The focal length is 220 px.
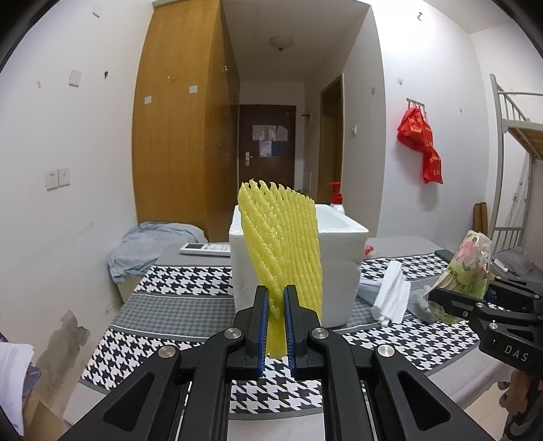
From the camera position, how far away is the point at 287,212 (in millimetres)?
143

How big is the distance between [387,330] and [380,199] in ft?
4.484

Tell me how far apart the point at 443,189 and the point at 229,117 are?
2564mm

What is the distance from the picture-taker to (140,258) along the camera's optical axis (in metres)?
1.030

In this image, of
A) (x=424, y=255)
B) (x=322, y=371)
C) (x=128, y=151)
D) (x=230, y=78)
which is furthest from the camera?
(x=230, y=78)

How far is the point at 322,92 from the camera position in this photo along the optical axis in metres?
2.524

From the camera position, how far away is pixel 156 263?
494mm

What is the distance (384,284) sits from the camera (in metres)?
0.323

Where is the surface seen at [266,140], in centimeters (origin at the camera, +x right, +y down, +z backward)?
(-9.9, -147.9, -376.5)

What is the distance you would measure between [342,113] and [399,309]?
220.9 cm

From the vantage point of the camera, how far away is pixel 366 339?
0.877 ft

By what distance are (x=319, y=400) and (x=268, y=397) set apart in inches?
2.33

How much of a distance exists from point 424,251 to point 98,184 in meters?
1.598

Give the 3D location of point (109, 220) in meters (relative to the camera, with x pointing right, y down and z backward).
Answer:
(-1.019, -0.021, -1.073)

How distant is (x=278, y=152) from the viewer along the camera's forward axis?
3.841m

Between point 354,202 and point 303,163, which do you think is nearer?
point 354,202

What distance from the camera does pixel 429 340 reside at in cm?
23.5

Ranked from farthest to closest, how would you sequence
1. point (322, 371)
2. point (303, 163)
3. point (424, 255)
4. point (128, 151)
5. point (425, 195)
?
point (303, 163) → point (425, 195) → point (128, 151) → point (424, 255) → point (322, 371)

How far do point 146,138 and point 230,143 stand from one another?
1.624 meters

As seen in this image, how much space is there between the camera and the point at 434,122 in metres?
1.270

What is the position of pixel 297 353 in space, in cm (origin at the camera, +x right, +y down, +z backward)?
(0.9, 4.8, -6.7)

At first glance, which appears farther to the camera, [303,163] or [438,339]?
[303,163]

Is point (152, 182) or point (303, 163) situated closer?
point (152, 182)
